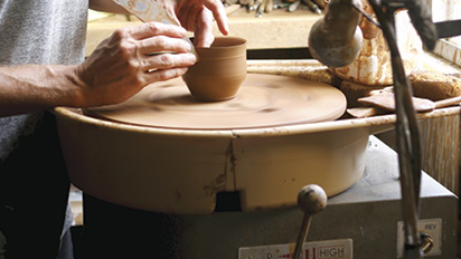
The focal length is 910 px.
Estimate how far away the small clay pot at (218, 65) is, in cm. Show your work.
Edges: (216, 37), (216, 101)
True size ≈ 12.4 cm
Apparent size = 101 - 37 = 64 px
Distance from the camera = focal length × true size / apparent size = 910 × 12.4 / 64 = 176.3 cm
